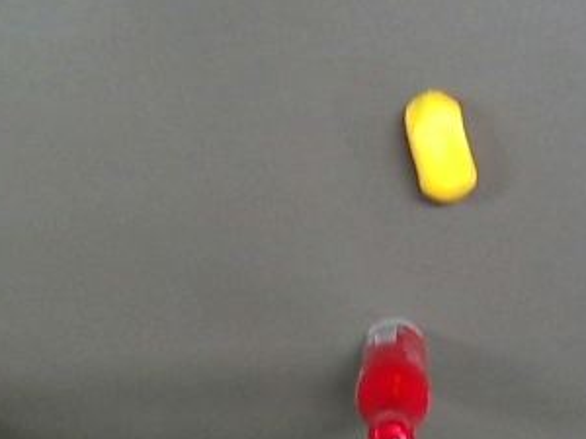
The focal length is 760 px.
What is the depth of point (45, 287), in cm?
63.3
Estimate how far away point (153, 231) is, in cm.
61.9
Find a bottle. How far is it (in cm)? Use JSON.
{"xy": [395, 395], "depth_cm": 49.2}
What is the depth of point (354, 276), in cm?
62.3
